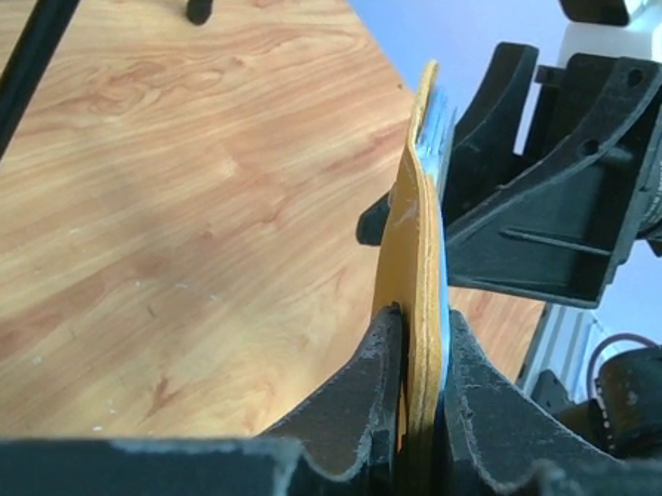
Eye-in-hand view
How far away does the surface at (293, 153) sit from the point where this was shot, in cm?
52.0 cm
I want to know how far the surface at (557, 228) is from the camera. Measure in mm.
247 mm
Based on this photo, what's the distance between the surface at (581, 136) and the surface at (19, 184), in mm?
272 mm
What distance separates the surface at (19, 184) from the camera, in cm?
34.4 cm
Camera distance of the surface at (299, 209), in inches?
19.2 in
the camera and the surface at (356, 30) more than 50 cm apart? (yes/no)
Yes
